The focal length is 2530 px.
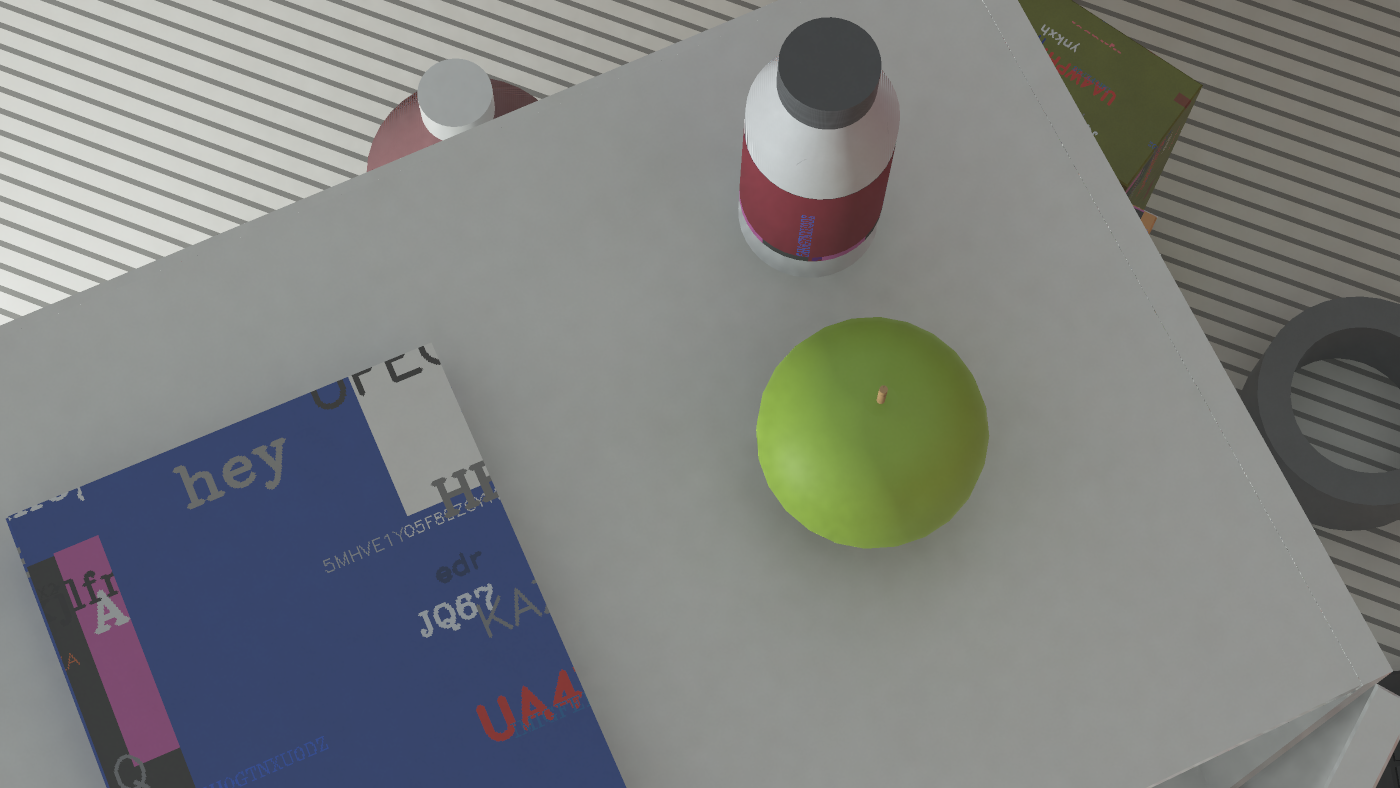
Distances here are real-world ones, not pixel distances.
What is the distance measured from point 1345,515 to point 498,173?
1.914ft

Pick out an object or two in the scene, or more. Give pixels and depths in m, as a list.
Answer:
- bottle (817, 150): 0.749 m

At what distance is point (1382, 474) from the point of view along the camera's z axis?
124.2 centimetres

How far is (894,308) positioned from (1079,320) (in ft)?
0.199

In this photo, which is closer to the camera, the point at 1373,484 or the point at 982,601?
the point at 982,601

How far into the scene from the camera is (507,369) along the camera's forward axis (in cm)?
82.2

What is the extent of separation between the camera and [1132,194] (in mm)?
1212

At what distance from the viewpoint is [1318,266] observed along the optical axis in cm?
132.7

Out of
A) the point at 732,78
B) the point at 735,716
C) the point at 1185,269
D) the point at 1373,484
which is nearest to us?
the point at 735,716

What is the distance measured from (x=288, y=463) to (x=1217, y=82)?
2.376 ft

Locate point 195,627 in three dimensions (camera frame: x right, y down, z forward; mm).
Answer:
(-154, 71, 774)

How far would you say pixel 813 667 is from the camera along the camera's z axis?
0.793 metres

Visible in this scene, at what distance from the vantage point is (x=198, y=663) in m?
0.770

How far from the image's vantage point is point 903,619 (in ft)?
2.617

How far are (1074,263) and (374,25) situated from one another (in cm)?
62.5

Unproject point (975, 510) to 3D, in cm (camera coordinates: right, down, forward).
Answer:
(8.8, 3.7, 80.9)

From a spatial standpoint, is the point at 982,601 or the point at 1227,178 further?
the point at 1227,178

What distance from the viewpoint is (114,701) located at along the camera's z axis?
2.514 feet
